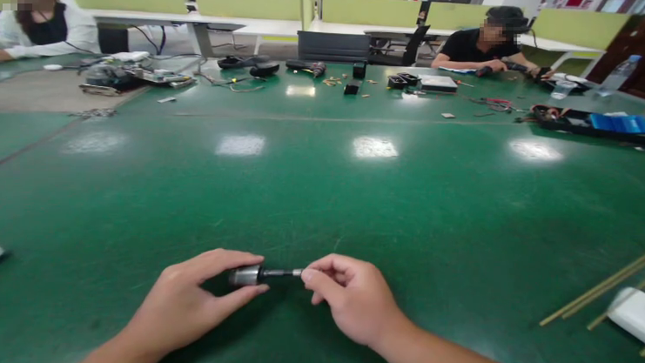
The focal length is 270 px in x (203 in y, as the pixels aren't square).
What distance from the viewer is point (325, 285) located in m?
0.329

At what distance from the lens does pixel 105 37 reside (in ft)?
5.492

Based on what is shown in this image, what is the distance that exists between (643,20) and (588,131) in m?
4.675

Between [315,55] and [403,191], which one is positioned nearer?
[403,191]

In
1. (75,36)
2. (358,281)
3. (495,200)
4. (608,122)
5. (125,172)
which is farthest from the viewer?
(75,36)

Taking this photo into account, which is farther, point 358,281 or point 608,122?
point 608,122

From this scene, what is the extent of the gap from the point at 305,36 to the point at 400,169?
131.3 cm

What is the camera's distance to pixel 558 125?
775 millimetres

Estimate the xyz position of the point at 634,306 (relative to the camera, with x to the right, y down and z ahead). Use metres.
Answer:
(0.387, 0.202, 0.349)

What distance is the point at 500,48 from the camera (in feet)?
4.253

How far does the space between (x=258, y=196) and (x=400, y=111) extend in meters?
0.602

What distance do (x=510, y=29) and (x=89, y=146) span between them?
175.2 centimetres

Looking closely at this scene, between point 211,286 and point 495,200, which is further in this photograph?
point 495,200

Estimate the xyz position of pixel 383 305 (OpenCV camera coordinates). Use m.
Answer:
(0.066, 0.164, 0.317)

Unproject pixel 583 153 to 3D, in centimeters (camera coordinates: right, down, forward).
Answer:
(70.3, -9.6, 66.0)

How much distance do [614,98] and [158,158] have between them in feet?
5.698

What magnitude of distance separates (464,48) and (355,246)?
1695 millimetres

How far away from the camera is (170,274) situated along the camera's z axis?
320 millimetres

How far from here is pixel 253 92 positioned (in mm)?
985

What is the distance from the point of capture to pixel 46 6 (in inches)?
48.39

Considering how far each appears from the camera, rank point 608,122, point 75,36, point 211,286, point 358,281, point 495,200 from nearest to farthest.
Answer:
point 358,281
point 211,286
point 495,200
point 608,122
point 75,36

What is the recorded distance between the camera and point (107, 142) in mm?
688

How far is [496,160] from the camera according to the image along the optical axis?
24.88 inches
